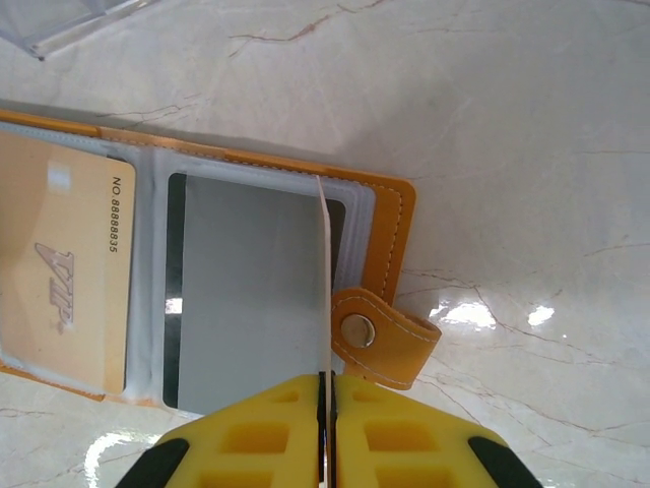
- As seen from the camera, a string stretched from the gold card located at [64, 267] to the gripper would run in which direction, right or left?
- Right.
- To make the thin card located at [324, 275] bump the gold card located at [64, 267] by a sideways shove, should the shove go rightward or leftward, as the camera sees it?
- Leftward.
